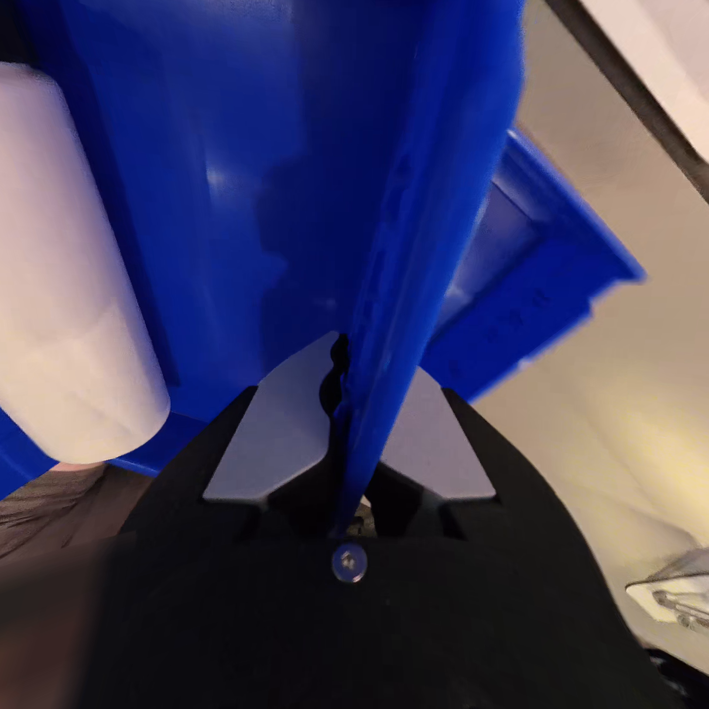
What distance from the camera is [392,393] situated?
5.8 centimetres

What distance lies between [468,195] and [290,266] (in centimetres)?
12.9

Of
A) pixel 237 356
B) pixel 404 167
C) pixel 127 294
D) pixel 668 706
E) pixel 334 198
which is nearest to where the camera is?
pixel 668 706

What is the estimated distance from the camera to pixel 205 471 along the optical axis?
0.228 feet

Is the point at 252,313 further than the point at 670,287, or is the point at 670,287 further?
the point at 670,287

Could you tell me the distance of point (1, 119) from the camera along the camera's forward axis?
0.299 ft

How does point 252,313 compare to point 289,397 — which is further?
point 252,313

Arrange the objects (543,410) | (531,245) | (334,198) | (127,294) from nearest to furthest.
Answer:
(334,198) → (127,294) → (531,245) → (543,410)

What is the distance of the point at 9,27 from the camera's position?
104 mm

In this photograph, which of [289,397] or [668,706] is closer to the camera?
[668,706]

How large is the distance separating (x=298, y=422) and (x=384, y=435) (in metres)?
0.028

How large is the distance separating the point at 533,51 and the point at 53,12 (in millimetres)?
265

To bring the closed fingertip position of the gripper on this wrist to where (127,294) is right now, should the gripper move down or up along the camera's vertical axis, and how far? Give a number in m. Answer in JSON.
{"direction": "up", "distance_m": 0.025}

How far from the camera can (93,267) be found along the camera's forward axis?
0.425 ft

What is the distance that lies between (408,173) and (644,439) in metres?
0.506

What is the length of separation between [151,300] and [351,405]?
0.165 metres

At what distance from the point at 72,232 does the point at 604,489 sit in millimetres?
646

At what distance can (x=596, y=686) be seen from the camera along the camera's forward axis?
0.038 metres

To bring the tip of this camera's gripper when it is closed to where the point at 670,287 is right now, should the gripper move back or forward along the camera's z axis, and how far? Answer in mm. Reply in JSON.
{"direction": "forward", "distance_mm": 134}

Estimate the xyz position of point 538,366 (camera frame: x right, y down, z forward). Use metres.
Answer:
(0.214, 0.013, 0.345)

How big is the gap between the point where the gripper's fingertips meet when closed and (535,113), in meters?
0.234

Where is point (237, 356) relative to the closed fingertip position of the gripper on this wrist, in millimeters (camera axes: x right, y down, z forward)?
(-78, 8, 56)

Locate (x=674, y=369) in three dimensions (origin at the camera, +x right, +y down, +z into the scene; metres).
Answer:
(0.350, 0.016, 0.325)

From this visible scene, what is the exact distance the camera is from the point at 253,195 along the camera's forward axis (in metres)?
0.137

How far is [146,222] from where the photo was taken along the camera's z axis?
15.2cm

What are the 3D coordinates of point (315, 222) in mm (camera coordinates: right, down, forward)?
(-18, -62, 141)

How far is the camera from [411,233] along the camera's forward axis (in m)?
0.051
